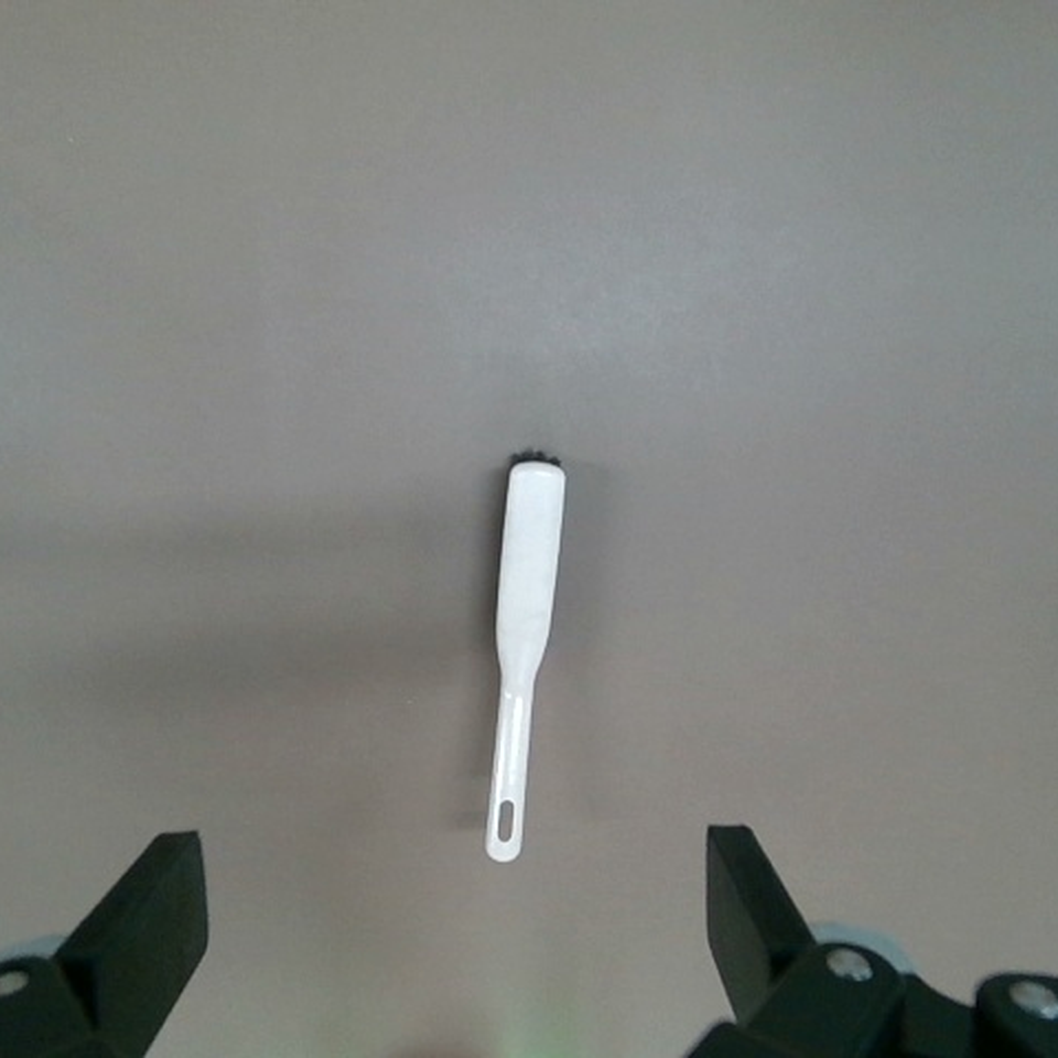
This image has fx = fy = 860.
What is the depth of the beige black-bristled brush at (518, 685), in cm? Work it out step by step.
Real size: about 27.6 cm
Opposite edges: (504, 861), (537, 461)
Size in pixels = sqrt((537 - 504)^2 + (861 - 461)^2) = 401 px
Distance from the camera = focal length * real size / size in pixels = 860 * 27.6 / 401 = 59.2 cm
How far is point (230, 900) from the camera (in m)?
0.674
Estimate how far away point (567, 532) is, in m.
0.636
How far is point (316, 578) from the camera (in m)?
0.634
